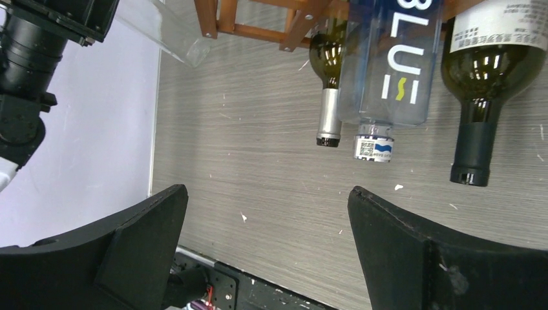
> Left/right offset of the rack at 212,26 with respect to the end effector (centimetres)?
Left: 6.5 centimetres.
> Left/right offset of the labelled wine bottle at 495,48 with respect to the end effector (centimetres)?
Right: 18.3 centimetres.
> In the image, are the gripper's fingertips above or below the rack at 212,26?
Below.
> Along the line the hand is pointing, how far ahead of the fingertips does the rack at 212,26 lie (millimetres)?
249 millimetres.
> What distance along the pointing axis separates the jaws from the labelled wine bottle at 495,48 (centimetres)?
12.6 centimetres.
